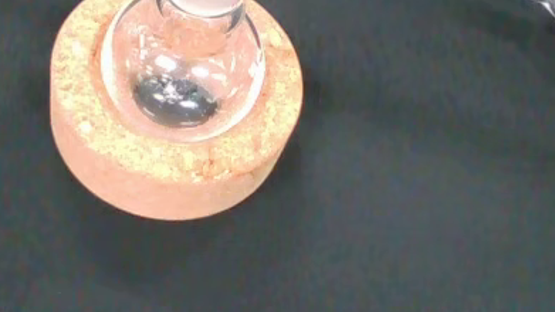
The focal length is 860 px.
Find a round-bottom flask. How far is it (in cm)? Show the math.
Position in the image: (182, 51)
Opposite edges: (127, 4), (260, 42)
Size in pixels = sqrt((260 - 127)^2 + (42 - 4)^2) = 138 px
Actual size: about 4.2 cm
Depth = focal length * actual size / size in pixels = 860 * 4.2 / 138 = 26.2 cm
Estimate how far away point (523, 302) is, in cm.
30.1
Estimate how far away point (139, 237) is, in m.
0.273
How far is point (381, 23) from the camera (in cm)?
34.6
